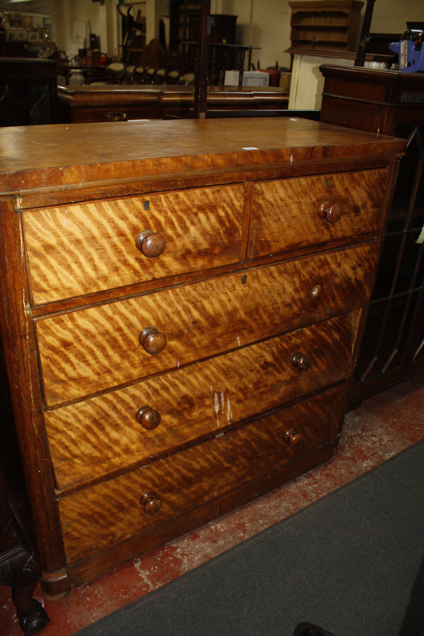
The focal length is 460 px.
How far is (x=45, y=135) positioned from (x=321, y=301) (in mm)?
937

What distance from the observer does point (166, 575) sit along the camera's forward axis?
1.49 m

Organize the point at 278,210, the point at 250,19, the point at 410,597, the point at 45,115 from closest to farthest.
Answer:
the point at 278,210, the point at 410,597, the point at 45,115, the point at 250,19

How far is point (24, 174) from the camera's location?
2.78 ft

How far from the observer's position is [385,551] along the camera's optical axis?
1.62 metres

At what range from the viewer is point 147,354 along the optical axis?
117 centimetres

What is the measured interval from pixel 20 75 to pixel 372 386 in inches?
119

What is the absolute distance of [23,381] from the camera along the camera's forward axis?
1.02m

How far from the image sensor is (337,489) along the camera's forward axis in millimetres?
1851

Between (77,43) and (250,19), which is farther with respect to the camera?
(77,43)

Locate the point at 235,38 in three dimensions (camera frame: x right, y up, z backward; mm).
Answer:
(536, 6345, -10531)

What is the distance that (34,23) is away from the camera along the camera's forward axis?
16.3 meters

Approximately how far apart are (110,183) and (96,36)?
51.8 ft

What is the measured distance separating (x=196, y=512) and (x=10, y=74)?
306cm

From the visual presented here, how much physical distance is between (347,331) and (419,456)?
31.6 inches

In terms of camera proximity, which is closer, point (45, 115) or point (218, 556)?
point (218, 556)

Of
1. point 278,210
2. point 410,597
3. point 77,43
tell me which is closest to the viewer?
point 278,210

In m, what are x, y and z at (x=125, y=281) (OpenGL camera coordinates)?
(-0.20, 0.08, -1.06)

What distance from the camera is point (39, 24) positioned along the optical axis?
16344 mm

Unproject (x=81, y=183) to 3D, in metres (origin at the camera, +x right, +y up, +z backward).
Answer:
(-0.26, 0.26, -0.92)

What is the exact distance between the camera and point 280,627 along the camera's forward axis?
137 centimetres

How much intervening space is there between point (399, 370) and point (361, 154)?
128cm

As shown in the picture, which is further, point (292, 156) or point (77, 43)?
point (77, 43)
